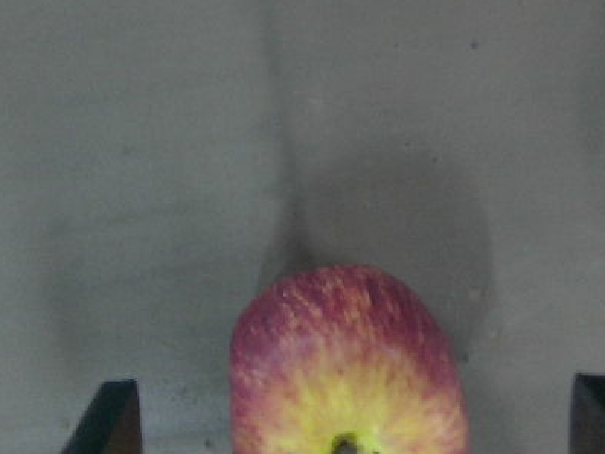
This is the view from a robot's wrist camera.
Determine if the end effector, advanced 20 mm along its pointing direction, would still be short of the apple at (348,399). nope
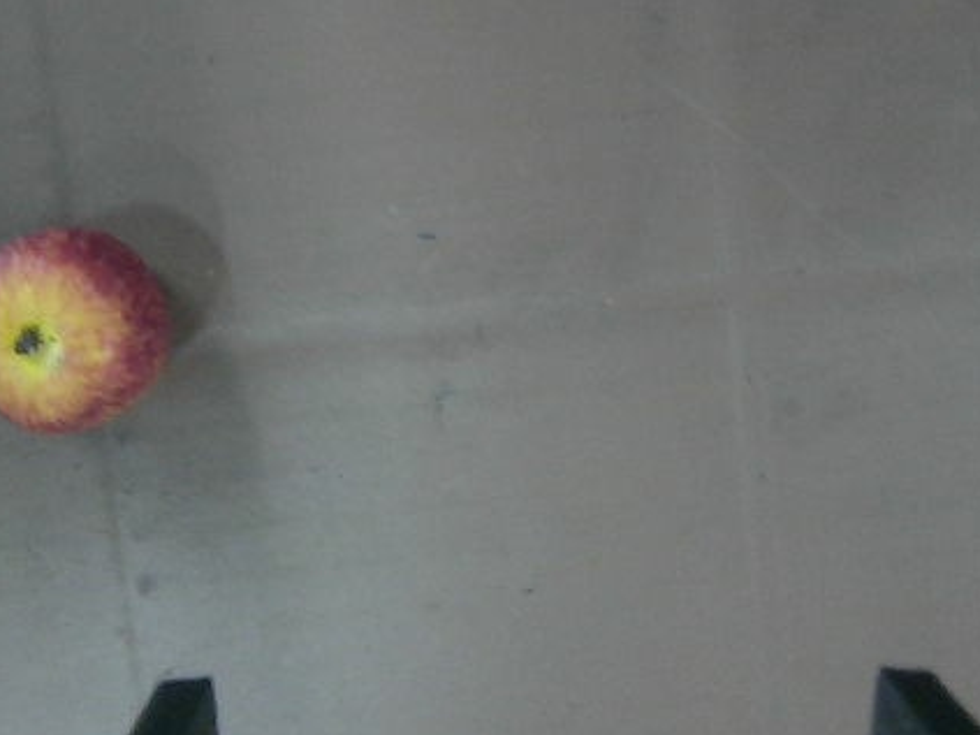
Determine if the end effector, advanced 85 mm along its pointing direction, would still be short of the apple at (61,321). yep
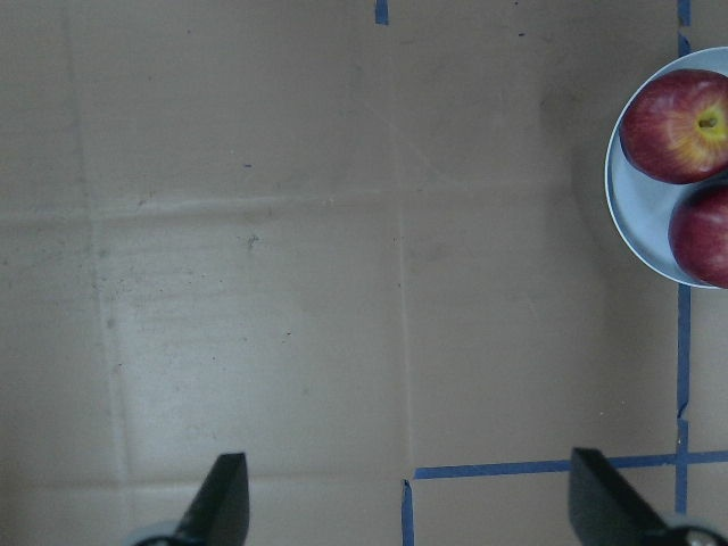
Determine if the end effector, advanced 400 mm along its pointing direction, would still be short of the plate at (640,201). nope
